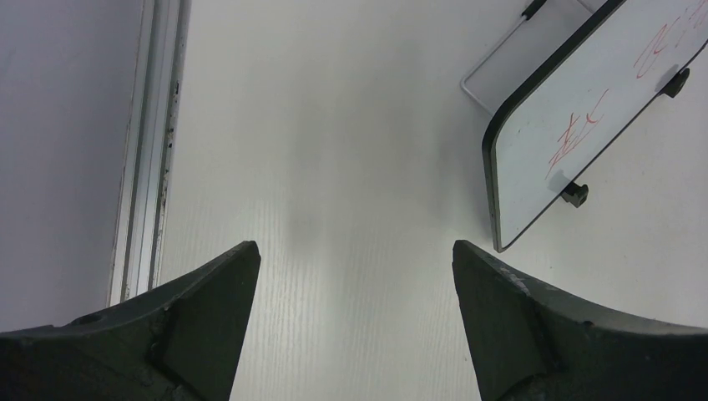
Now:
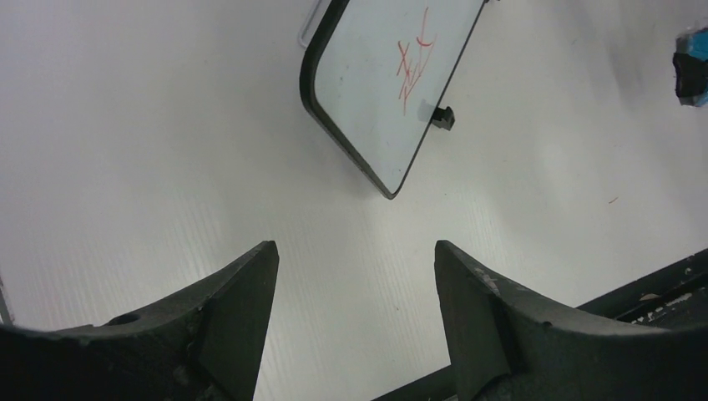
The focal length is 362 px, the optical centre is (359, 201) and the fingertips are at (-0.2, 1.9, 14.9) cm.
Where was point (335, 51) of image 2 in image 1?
[526, 106]
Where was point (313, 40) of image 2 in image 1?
[514, 93]
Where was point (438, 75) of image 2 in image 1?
[587, 152]
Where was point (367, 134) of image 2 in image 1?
[511, 186]
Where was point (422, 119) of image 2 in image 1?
[553, 188]
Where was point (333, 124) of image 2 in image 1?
[495, 169]
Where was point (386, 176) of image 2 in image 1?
[505, 230]
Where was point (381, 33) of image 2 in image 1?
[563, 102]
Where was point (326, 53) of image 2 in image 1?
[521, 105]
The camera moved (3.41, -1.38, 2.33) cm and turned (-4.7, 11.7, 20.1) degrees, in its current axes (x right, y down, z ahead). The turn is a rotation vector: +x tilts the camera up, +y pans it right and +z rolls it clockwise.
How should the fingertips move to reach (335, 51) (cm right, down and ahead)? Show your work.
Same point in image 1: (526, 106)
Lens distortion: small
Without the rotation = (526, 106) rotated by (4.7, -11.7, -20.1) degrees = (403, 43)
Parallax in x = 403 - 335 = 68 px
Pixels from centre = 403 - 359 = 44 px
Depth = (focal length × move right - pixels from centre × move ahead) / parallax = (362 × 3.41 - 44 × 2.33) / 68 = (1234.42 - 102.52) / 68 = 1131.9 / 68 = 16.6 cm
Right of the camera = (x - centre x) × depth / focal length = (335 - 359) × 16.6 / 362 = -1.1 cm
Down from the camera = (y - centre y) × depth / focal length = (51 - 201) × 16.6 / 362 = -6.9 cm
From the fingertips = (right, down, depth) - fingertips = (-1.1, -6.9, 16.6) - (-0.2, 1.9, 14.9) = (-0.9, -8.8, 1.7) cm
Would the fingertips close on that exact spot? no
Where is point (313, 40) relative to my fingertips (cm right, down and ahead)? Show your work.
Same point in image 1: (514, 93)
Lens distortion: small
Without the rotation = (514, 93) rotated by (4.7, -11.7, -20.1) degrees = (388, 33)
Parallax in x = 388 - 313 = 75 px
Pixels from centre = 388 - 359 = 29 px
Depth = (focal length × move right - pixels from centre × move ahead) / parallax = (362 × 3.41 - 29 × 2.33) / 75 = (1234.42 - 67.57) / 75 = 1166.85 / 75 = 15.6 cm
Right of the camera = (x - centre x) × depth / focal length = (313 - 359) × 15.6 / 362 = -2.0 cm
Down from the camera = (y - centre y) × depth / focal length = (40 - 201) × 15.6 / 362 = -6.9 cm
From the fingertips = (right, down, depth) - fingertips = (-2.0, -6.9, 15.6) - (-0.2, 1.9, 14.9) = (-1.8, -8.8, 0.7) cm
Would the fingertips close on that exact spot? no
